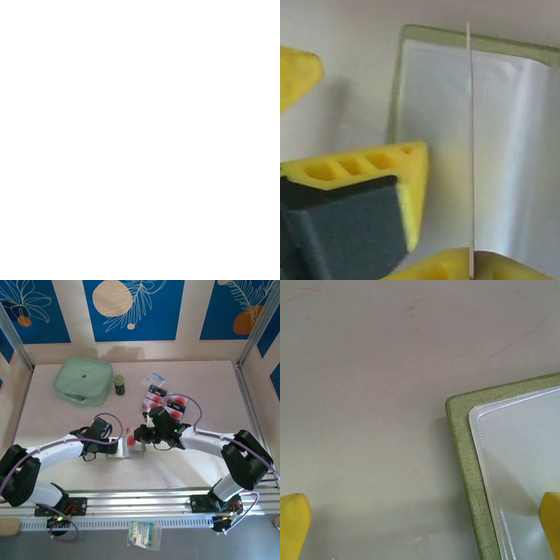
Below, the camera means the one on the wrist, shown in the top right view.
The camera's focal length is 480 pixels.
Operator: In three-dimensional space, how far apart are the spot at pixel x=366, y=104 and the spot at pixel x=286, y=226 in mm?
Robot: 129
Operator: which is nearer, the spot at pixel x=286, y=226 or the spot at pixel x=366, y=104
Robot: spot at pixel x=286, y=226
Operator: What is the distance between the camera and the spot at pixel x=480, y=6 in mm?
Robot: 198
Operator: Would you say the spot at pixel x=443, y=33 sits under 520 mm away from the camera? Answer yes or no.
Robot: Yes.
